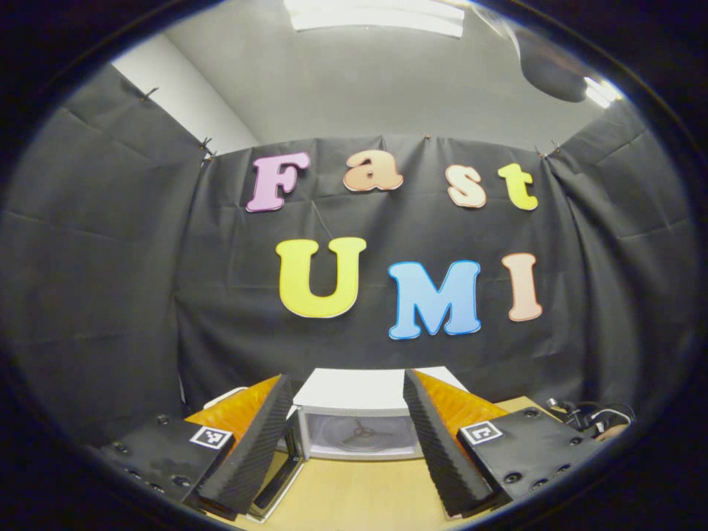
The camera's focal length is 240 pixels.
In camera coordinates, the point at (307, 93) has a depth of 170.1 cm.
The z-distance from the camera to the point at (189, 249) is 90.4 cm.
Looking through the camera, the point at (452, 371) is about 74.5 cm away.
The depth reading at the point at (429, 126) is 201.1 cm.
